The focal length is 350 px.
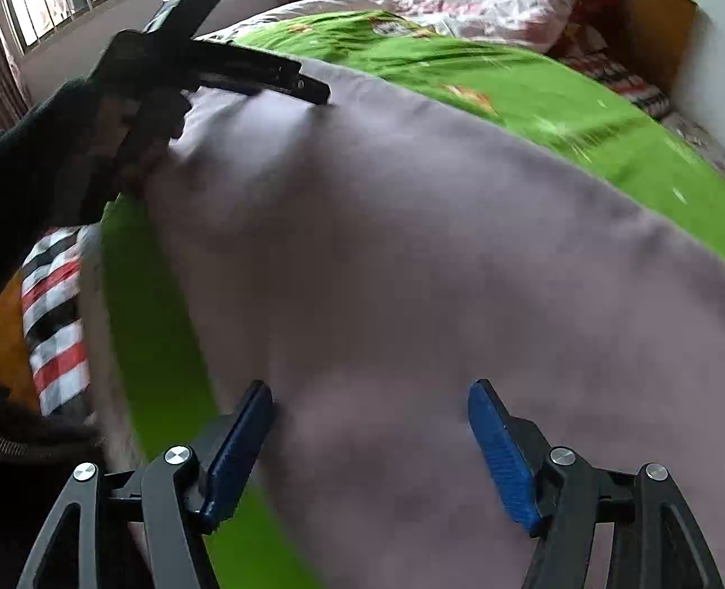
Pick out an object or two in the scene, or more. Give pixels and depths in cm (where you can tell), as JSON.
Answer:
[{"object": "checked sheet", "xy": [54, 316]}, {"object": "pants", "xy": [424, 266], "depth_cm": 16.4}]

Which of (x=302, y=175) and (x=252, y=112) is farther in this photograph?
(x=252, y=112)

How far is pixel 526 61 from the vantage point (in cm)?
34.9

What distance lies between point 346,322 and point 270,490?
8.1 centimetres

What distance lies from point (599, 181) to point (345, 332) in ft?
0.647

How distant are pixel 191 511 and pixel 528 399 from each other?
0.444 ft

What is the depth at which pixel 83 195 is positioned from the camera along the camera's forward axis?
164mm

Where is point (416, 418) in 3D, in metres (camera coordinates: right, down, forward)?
(0.022, 0.050, 0.133)

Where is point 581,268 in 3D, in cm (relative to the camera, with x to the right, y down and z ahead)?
(11.8, -1.5, 16.1)

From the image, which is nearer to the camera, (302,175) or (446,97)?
(302,175)

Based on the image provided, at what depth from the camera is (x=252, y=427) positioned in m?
0.105

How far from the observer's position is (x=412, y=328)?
15.2 cm

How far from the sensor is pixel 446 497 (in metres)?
0.118

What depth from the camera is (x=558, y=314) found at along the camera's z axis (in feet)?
0.496

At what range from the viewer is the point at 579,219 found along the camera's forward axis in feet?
0.566

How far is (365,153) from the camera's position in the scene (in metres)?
0.200

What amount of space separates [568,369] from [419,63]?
350 mm

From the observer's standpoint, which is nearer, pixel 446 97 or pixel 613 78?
pixel 446 97
